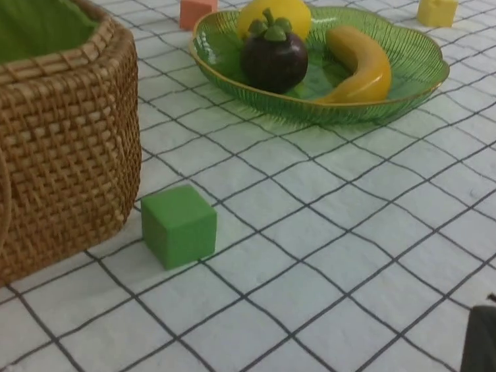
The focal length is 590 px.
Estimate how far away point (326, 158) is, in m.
0.478
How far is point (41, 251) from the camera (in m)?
0.340
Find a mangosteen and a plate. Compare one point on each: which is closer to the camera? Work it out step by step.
Mangosteen: pixel (273, 60), depth ≈ 53.4 cm
Plate: pixel (419, 66), depth ≈ 60.2 cm
Depths: 53.4 < 60.2
Closer: mangosteen
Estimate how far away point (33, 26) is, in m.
0.405
